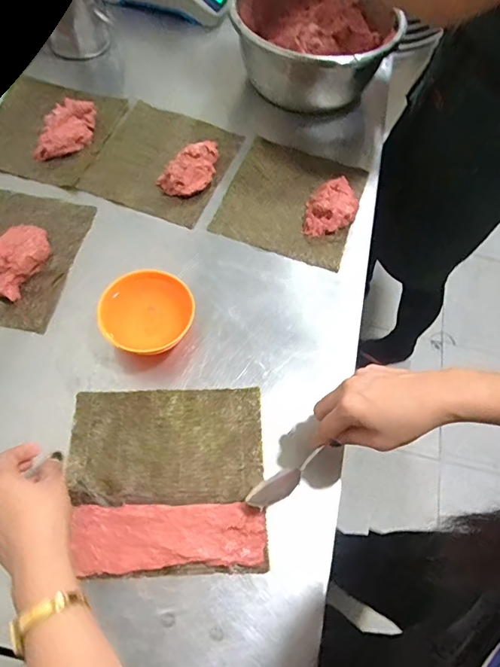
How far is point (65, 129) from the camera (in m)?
0.647
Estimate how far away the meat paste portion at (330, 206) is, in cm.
62.8
